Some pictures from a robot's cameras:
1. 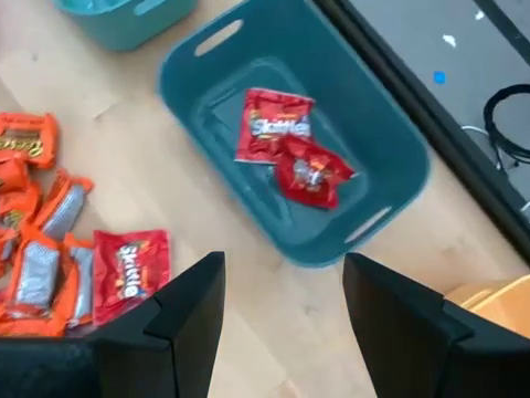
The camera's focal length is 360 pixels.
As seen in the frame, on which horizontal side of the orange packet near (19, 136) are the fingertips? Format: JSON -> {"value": "right"}
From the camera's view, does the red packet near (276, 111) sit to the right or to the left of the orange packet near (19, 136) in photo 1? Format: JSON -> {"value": "right"}
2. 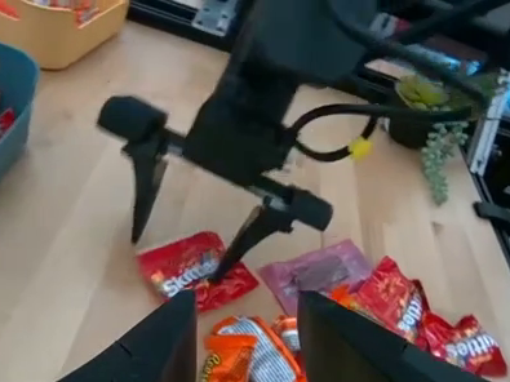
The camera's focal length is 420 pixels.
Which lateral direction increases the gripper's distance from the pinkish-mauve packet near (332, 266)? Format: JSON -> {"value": "left"}
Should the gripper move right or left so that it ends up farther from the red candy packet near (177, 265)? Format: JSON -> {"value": "right"}
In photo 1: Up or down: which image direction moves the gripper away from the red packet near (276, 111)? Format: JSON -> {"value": "down"}
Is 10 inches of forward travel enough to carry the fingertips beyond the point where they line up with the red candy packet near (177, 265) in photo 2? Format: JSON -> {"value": true}
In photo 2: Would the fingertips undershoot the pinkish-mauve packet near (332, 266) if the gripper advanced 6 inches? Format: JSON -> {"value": true}
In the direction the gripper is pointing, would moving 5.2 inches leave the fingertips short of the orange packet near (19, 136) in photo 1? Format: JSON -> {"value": true}
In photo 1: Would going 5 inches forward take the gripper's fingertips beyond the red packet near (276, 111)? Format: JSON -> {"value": false}
